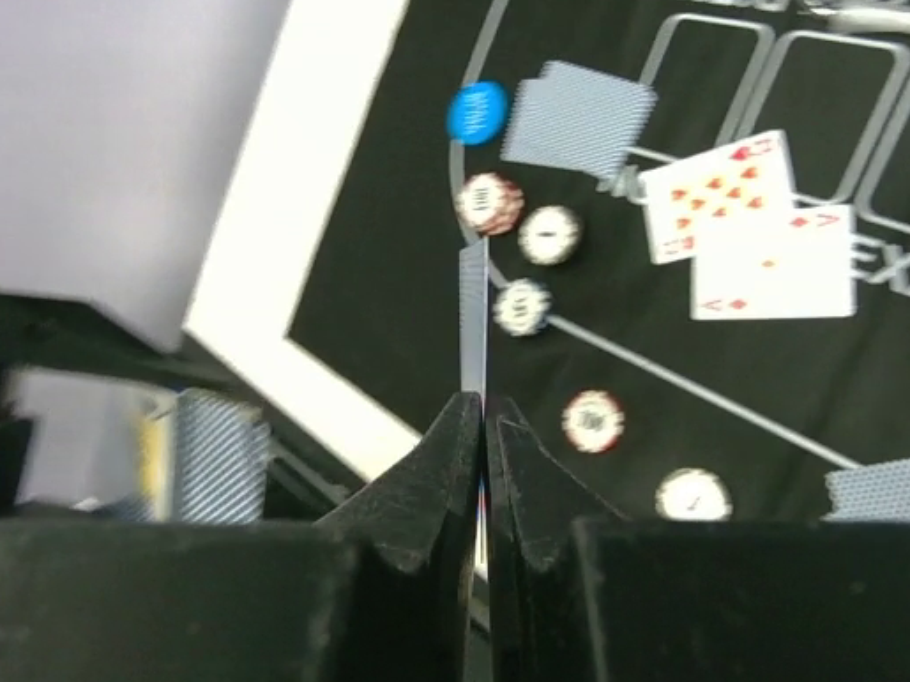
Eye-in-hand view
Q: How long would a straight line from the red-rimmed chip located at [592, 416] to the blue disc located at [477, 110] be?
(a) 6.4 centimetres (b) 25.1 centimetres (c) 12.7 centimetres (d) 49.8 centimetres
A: b
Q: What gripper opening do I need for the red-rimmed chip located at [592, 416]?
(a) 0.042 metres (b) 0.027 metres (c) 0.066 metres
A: a
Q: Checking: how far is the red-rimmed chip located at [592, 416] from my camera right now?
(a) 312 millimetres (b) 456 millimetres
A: b
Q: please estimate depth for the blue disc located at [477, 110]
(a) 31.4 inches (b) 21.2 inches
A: b
